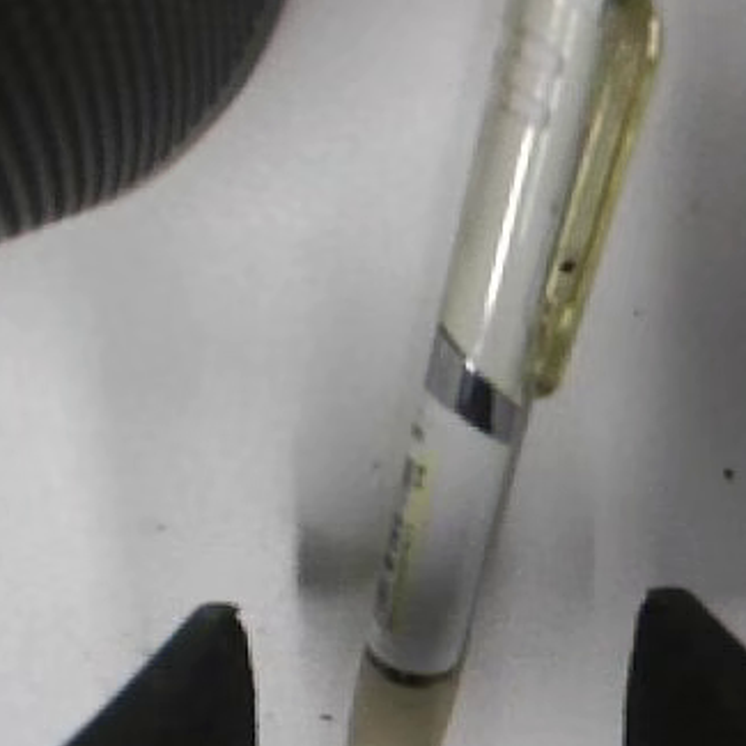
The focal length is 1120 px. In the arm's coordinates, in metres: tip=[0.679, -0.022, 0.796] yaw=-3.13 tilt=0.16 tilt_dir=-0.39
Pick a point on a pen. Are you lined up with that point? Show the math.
Pen: at (581, 37)
Where the gripper would land: (456, 617)
Gap right in the picture ≈ 0.011 m
Gap up in the picture ≈ 0.064 m
Picture right, in the arm's axes = (cos(yaw), sin(yaw)) = (cos(-3.13), sin(-3.13)) = (-1.000, -0.012)
Picture up, in the arm's axes = (-sin(yaw), cos(yaw)) = (0.012, -1.000)
Move = gap right · picture right + gap up · picture up = 0.011 · (-1.000, -0.012) + 0.064 · (0.012, -1.000) = (-0.010, -0.064) m
Target = tip + move = (0.679, -0.022) + (-0.010, -0.064) = (0.669, -0.086) m
Distance to move = √((-0.010)² + (-0.064)²) = 0.065 m
Lined up (within 0.02 m)? 0.065 ≥ 0.02, so no
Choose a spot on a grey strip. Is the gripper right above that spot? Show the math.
Grey strip: at (455, 382)
Where the gripper would land: (456, 617)
Gap right in the picture ≈ -0.001 m
Gap up in the picture ≈ 0.029 m
Picture right, in the arm's axes = (cos(yaw), sin(yaw)) = (cos(-3.13), sin(-3.13)) = (-1.000, -0.012)
Picture up, in the arm's axes = (-sin(yaw), cos(yaw)) = (0.012, -1.000)
Move = gap right · picture right + gap up · picture up = -0.001 · (-1.000, -0.012) + 0.029 · (0.012, -1.000) = (0.001, -0.029) m
Target = tip + move = (0.679, -0.022) + (0.001, -0.029) = (0.680, -0.051) m
Distance to move = √(0.001² + (-0.029)²) = 0.029 m
Lined up (within 0.02 m)? 0.029 ≥ 0.02, so no
